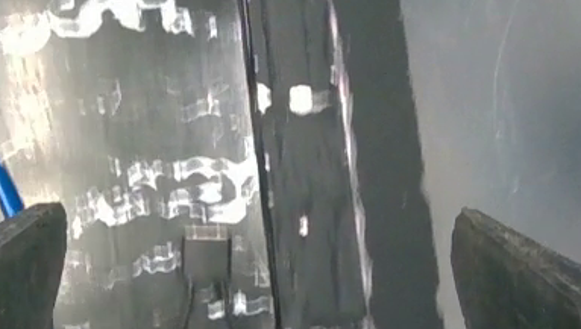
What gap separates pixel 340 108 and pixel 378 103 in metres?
0.029

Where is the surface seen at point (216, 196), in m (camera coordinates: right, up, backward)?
(-0.053, -0.022, -0.462)

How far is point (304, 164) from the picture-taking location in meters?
0.477

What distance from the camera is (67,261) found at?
438 millimetres

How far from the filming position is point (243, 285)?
45.9 centimetres

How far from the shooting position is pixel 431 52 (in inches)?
19.87

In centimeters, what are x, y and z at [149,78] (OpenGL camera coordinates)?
(-10.0, 6.1, -46.1)

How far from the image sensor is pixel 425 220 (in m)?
0.490

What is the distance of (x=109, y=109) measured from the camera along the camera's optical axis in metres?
0.453

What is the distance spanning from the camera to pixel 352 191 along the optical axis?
1.579ft

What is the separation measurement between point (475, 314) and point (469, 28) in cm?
41.3

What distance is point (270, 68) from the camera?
0.479 m

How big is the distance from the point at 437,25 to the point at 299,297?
232 mm

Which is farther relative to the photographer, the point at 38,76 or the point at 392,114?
the point at 392,114

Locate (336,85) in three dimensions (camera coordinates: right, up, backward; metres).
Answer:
(0.033, 0.059, -0.487)

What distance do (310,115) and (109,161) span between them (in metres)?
0.146

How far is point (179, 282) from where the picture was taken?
451 millimetres

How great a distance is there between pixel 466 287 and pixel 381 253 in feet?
1.114

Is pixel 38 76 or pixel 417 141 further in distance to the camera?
pixel 417 141

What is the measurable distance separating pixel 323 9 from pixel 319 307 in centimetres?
21.8
